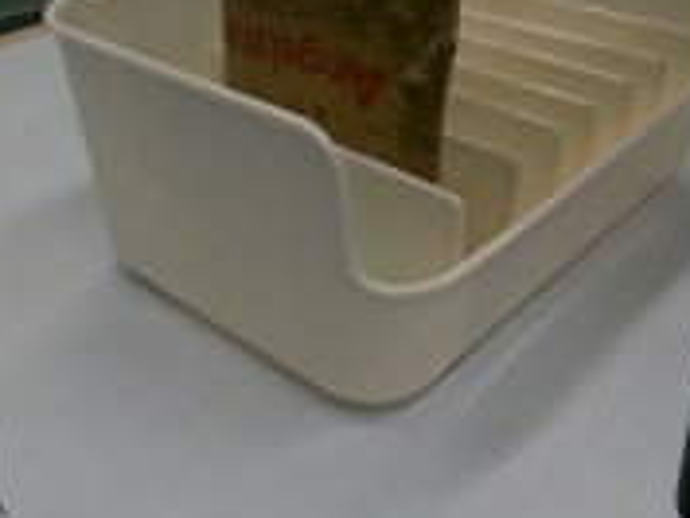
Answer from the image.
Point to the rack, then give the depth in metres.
[251, 223], 0.23 m
